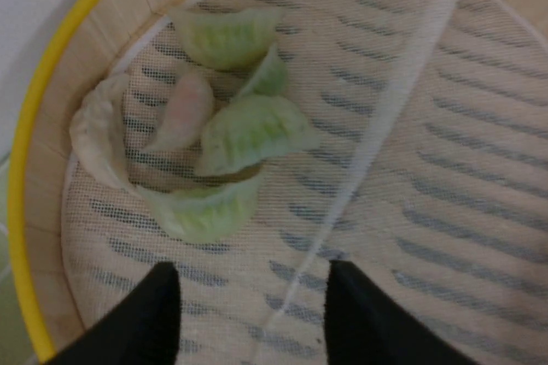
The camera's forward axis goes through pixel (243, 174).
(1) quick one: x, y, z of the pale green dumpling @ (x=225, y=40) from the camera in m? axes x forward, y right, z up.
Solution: 0.241, -0.009, 0.065
